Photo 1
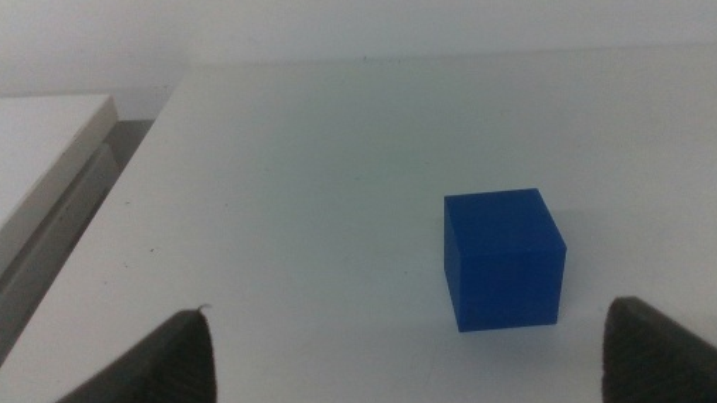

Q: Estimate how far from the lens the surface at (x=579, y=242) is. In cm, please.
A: About 37.1 centimeters.
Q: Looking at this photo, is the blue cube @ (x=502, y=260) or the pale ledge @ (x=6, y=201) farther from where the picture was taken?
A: That's the pale ledge.
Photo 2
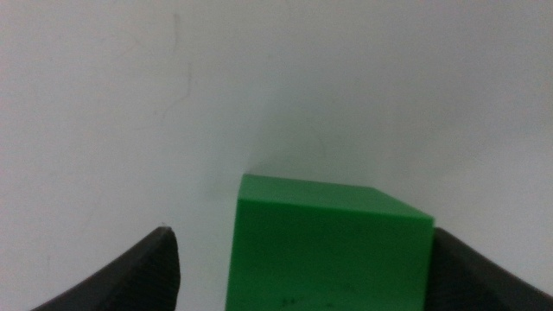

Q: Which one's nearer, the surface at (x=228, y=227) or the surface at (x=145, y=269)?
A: It's the surface at (x=145, y=269).
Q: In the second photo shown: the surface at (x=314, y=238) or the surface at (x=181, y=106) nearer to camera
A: The surface at (x=314, y=238), by the look of it.
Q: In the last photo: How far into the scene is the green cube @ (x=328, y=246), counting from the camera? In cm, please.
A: The green cube @ (x=328, y=246) sits about 10.1 centimeters away.
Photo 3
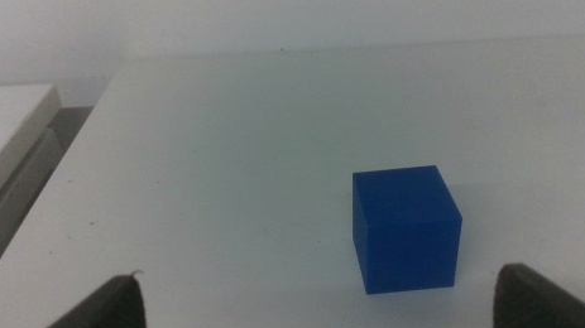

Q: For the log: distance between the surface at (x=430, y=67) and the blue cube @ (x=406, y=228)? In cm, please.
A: About 30.8 centimeters.
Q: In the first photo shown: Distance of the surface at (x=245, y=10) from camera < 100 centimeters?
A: Yes
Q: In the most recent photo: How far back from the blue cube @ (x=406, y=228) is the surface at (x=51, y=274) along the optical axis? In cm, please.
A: I'd say 6.3 centimeters.
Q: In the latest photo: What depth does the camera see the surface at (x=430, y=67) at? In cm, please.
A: The depth is 55.9 centimeters.
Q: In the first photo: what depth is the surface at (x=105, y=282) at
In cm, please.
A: 37.6 centimeters, roughly.
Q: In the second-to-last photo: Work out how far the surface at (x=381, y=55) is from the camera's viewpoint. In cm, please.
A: 14.8 centimeters.
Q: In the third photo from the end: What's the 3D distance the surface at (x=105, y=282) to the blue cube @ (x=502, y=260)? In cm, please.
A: approx 22.8 centimeters
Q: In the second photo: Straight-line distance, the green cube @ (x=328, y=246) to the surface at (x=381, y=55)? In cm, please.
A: Close to 8.1 centimeters.
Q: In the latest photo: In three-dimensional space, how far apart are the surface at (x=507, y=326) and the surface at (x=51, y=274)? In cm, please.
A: Just about 30.9 centimeters.
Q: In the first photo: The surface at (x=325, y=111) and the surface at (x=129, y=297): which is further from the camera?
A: The surface at (x=325, y=111), it's more distant.
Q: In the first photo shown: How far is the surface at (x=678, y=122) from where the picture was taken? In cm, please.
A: The surface at (x=678, y=122) sits about 47.4 centimeters away.
